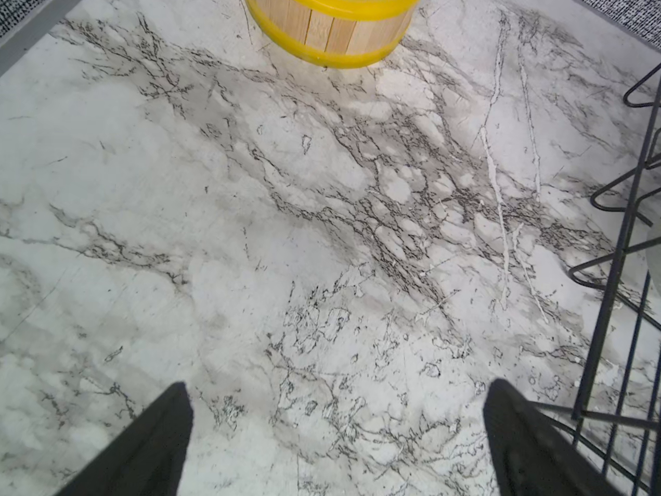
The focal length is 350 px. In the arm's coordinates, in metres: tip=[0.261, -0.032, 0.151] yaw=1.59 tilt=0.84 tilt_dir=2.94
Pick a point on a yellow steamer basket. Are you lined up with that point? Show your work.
Yellow steamer basket: pixel (339, 30)
Spot straight below the gripper: (277, 367)
Error right in the image ≈ 0.032 m
Error up in the image ≈ 0.231 m
Image right, in the arm's axes = (cos(yaw), sin(yaw)) = (cos(1.59), sin(1.59)) = (-0.019, 1.000)
Image up, in the arm's axes = (-sin(yaw), cos(yaw)) = (-1.000, -0.019)
Move = error right * image right + error up * image up = 0.032 * (-0.019, 1.000) + 0.231 * (-1.000, -0.019) = (-0.232, 0.028) m
Target = tip + move = (0.261, -0.032) + (-0.232, 0.028) = (0.029, -0.004) m
Distance to move = sqrt((-0.232)^2 + 0.028^2) = 0.234 m
Lined up (within 0.02 m)? 0.234 >= 0.02, so no
